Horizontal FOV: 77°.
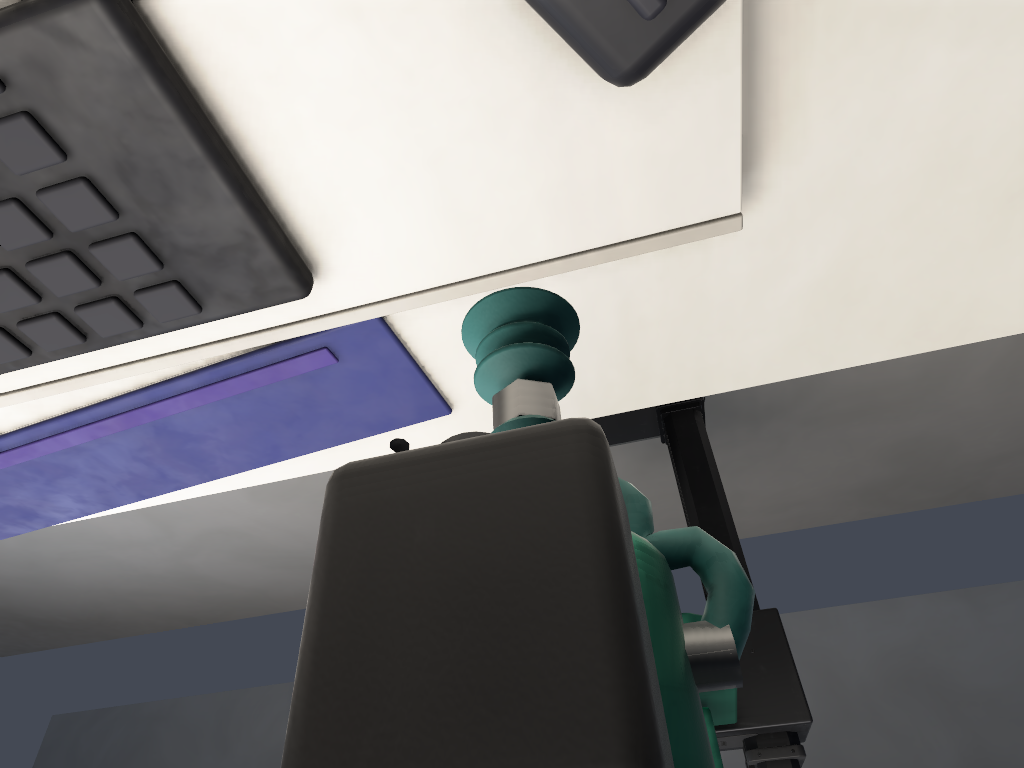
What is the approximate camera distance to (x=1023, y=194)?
0.414 metres

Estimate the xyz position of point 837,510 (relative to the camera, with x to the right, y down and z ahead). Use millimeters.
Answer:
(1174, 456, 2314)

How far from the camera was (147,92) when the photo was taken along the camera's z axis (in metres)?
0.290

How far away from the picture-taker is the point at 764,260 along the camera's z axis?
446 mm

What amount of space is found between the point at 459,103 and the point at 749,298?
10.35 inches

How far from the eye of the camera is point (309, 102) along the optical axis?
0.319 meters

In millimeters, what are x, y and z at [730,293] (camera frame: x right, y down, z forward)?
(159, -66, 468)

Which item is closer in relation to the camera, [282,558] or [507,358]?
[507,358]

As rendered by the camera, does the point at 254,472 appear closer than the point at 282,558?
Yes

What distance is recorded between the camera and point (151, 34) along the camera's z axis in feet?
0.939

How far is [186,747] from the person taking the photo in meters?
3.458

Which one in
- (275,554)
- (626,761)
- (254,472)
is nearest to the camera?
(626,761)

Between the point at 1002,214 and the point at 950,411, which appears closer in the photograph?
the point at 1002,214

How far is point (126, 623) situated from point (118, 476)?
8.956 feet

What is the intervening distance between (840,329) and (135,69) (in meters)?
0.487

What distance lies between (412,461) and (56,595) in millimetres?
3166

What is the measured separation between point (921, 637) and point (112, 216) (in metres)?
3.483

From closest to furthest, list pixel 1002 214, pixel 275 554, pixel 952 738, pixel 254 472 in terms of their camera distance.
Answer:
pixel 1002 214
pixel 254 472
pixel 275 554
pixel 952 738

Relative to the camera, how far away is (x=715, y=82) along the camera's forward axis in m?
0.322

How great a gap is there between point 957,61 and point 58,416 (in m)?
0.676

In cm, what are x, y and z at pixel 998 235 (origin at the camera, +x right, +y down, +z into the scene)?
(33.3, -10.2, 43.9)

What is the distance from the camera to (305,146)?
0.337 meters

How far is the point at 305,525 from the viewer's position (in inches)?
86.99
